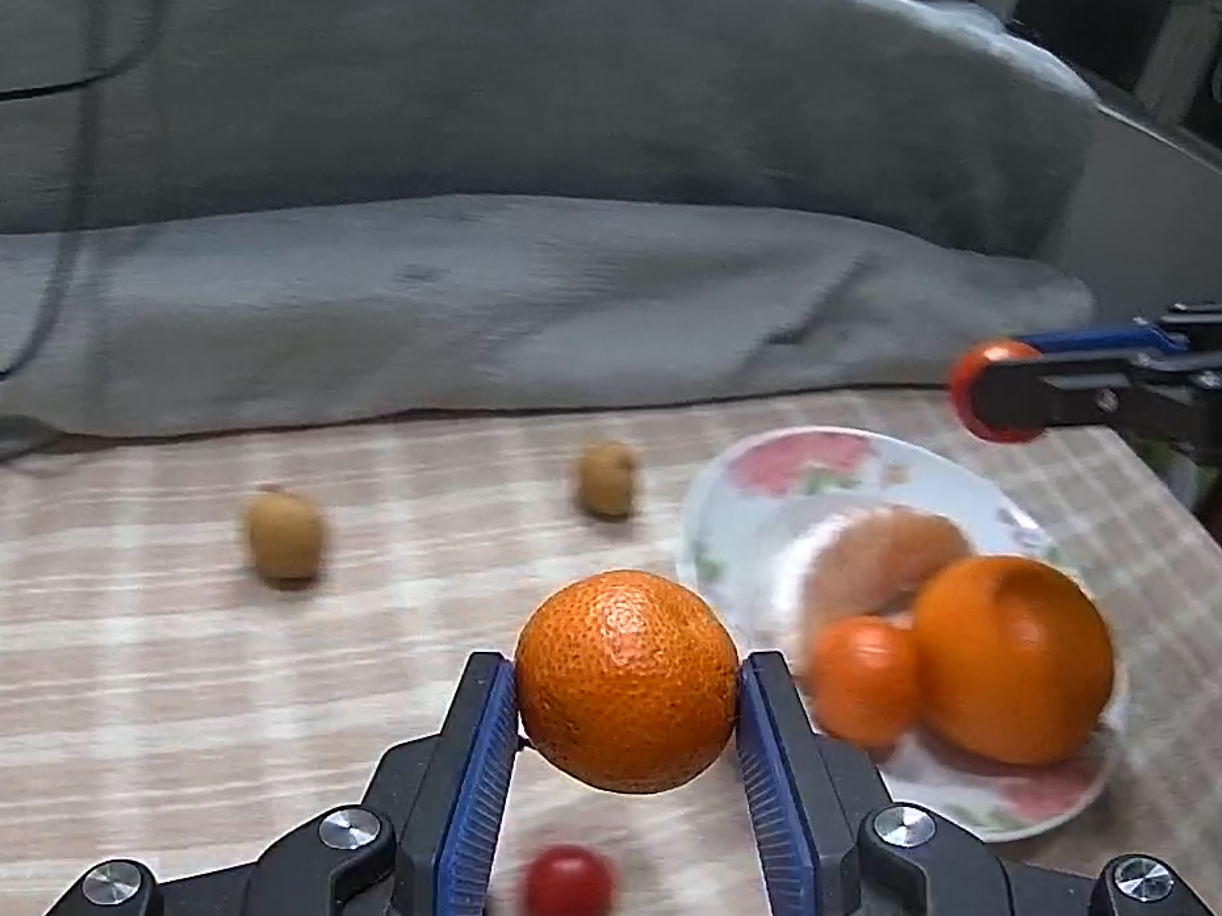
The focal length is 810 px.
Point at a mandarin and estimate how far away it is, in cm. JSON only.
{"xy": [628, 681], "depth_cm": 11.1}
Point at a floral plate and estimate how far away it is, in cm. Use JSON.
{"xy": [749, 500], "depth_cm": 28.9}
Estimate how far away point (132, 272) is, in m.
0.236
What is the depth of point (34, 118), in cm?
21.3
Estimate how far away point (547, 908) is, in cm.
17.1
